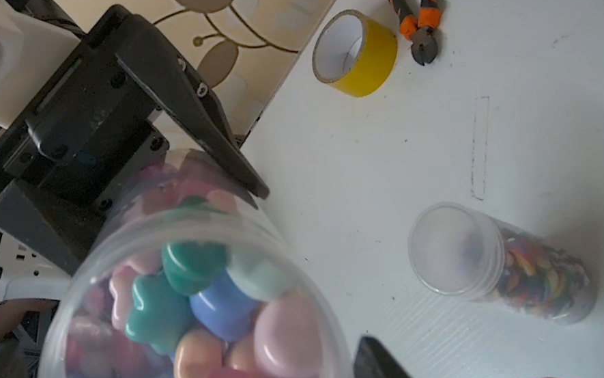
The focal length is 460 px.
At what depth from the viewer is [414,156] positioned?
52.2 cm

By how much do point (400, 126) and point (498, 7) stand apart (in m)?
0.139

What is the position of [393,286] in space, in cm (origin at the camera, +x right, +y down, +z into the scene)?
(8.0, 8.4, 51.3)

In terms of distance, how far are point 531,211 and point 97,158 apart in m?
0.353

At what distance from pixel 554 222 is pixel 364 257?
0.600 feet

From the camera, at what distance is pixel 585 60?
0.420 metres

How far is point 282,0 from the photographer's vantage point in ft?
2.350

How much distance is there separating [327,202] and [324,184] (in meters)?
0.023

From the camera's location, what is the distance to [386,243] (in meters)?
0.527

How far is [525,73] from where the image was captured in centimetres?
45.2

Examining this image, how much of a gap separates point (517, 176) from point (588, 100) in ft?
0.239

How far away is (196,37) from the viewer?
0.705 metres

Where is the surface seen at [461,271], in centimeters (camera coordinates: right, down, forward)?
(9.0, 4.3, 32.7)

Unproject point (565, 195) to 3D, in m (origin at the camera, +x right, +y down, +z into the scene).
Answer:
(0.187, -0.001, 0.414)

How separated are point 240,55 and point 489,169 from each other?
429 millimetres

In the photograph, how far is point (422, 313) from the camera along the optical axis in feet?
1.589

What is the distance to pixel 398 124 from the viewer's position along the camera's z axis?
54.5cm

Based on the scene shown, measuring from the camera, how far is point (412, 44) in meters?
0.551
